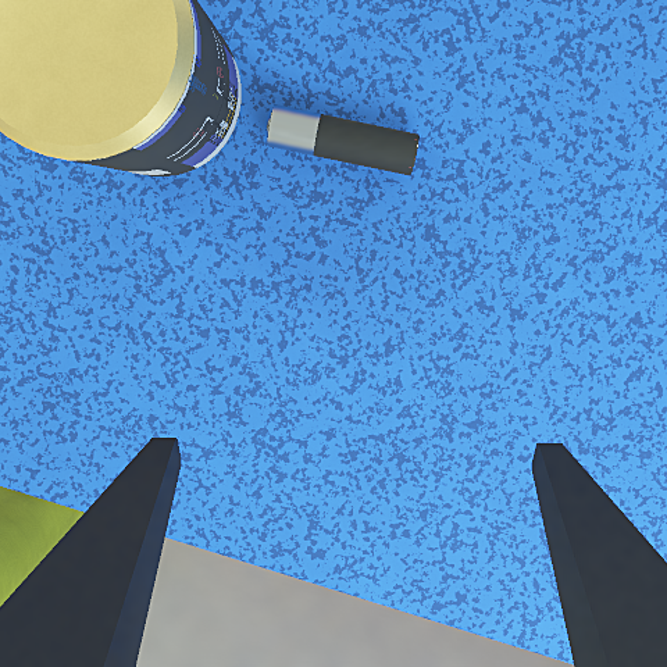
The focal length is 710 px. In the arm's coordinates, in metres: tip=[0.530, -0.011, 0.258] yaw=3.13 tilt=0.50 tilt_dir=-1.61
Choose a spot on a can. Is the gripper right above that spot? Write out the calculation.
Can: pixel (100, 79)
Going straight down, the gripper lands at: (349, 318)
Gap right in the image ≈ -0.076 m
Gap up in the image ≈ 0.088 m
Image right, in the arm's axes = (cos(yaw), sin(yaw)) = (cos(3.13), sin(3.13)) = (-1.000, 0.012)
Image up, in the arm's axes = (-sin(yaw), cos(yaw)) = (-0.012, -1.000)
Move = gap right × image right + gap up × image up = -0.076 × (-1.000, 0.012) + 0.088 × (-0.012, -1.000) = (0.075, -0.089) m
Target = tip + move = (0.530, -0.011) + (0.075, -0.089) = (0.605, -0.100) m
Length of the move = √(0.075² + (-0.089)²) = 0.116 m
Lined up (within 0.02 m)? 0.116 ≥ 0.02, so no
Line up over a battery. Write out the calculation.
Battery: pixel (342, 139)
Going straight down, the gripper lands at: (349, 318)
Gap right in the image ≈ -0.004 m
Gap up in the image ≈ 0.081 m
Image right, in the arm's axes = (cos(yaw), sin(yaw)) = (cos(3.13), sin(3.13)) = (-1.000, 0.012)
Image up, in the arm's axes = (-sin(yaw), cos(yaw)) = (-0.012, -1.000)
Move = gap right × image right + gap up × image up = -0.004 × (-1.000, 0.012) + 0.081 × (-0.012, -1.000) = (0.003, -0.081) m
Target = tip + move = (0.530, -0.011) + (0.003, -0.081) = (0.533, -0.092) m
Length of the move = √(0.003² + (-0.081)²) = 0.081 m
Lined up to begin with (within 0.02 m)? 0.081 ≥ 0.02, so no
